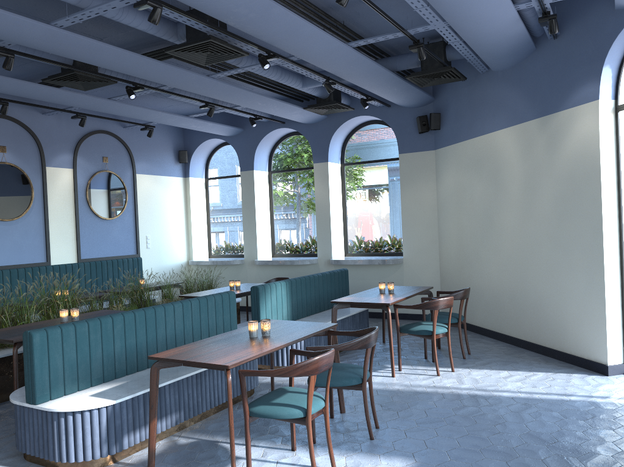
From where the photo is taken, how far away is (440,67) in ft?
21.6

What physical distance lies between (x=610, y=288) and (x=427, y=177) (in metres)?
3.70

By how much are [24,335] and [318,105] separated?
5803 mm

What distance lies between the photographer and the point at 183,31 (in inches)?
218

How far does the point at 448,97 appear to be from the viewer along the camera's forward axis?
7.94 metres

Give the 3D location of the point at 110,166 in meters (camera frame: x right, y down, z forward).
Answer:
(-3.52, -1.17, 9.42)

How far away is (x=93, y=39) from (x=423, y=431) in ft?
15.1

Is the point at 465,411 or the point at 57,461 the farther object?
the point at 465,411

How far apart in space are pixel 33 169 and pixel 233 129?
3.46m

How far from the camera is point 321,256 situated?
374 inches

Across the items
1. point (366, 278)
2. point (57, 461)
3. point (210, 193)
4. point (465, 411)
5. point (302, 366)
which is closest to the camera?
point (302, 366)

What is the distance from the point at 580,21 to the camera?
5383 mm

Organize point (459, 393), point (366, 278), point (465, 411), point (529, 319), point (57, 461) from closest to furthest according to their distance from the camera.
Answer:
point (57, 461) → point (465, 411) → point (459, 393) → point (529, 319) → point (366, 278)

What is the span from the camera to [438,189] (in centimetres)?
837

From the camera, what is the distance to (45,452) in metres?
3.65

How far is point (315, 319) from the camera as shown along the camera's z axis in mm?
6499

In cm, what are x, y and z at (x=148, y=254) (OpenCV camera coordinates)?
(-306, 40, 1012)

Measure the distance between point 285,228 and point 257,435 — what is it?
257 inches

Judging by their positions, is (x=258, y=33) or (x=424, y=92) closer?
(x=258, y=33)

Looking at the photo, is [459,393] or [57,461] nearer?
[57,461]

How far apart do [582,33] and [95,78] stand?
5.36 meters

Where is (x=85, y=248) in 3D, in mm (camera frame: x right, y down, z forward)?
(-3743, 242, 8949)

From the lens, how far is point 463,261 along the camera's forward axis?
7738mm
